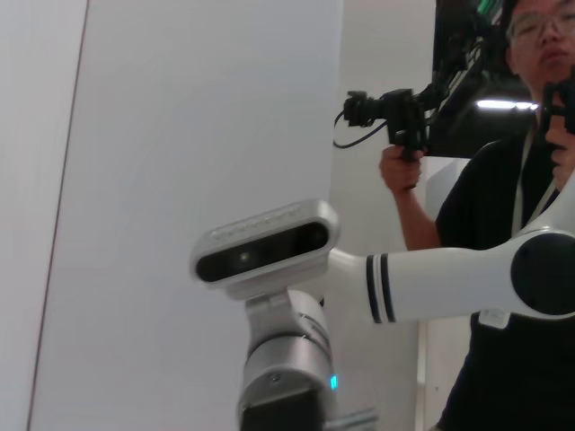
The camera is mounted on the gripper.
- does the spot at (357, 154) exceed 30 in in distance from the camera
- yep
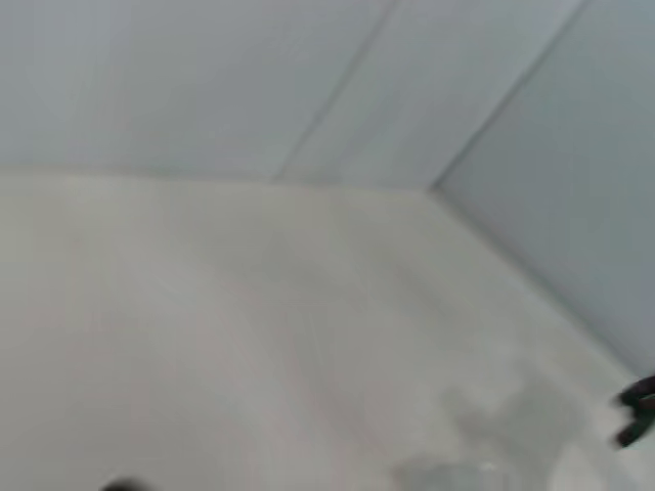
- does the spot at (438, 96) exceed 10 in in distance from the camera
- yep
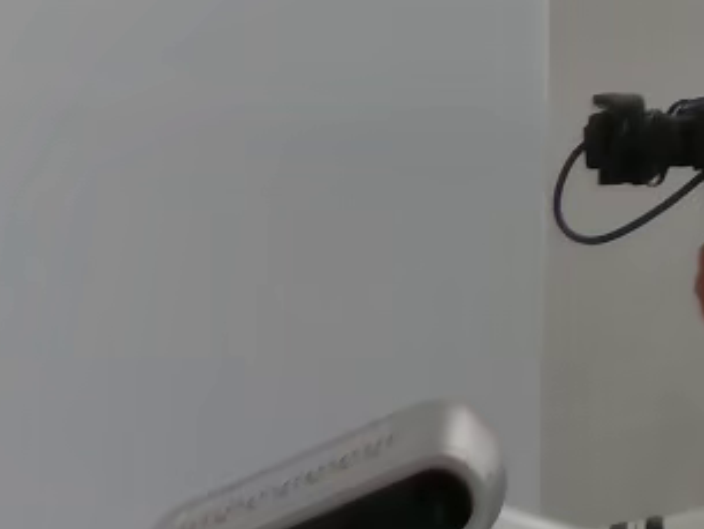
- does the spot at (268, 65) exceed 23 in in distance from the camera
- yep
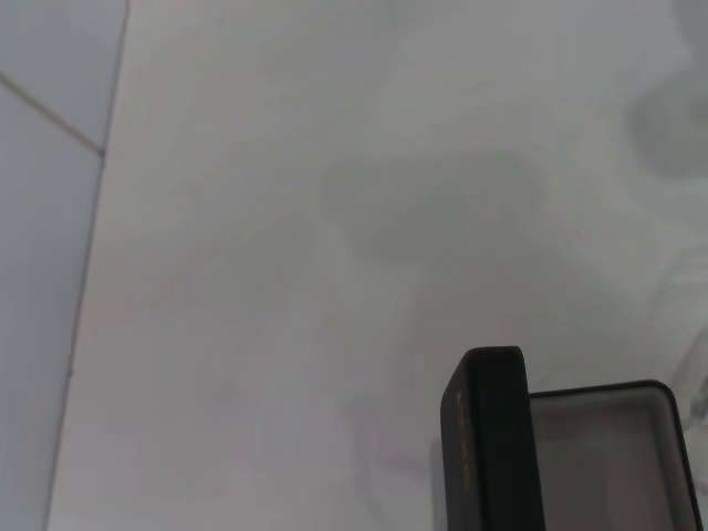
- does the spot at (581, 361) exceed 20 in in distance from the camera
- nope
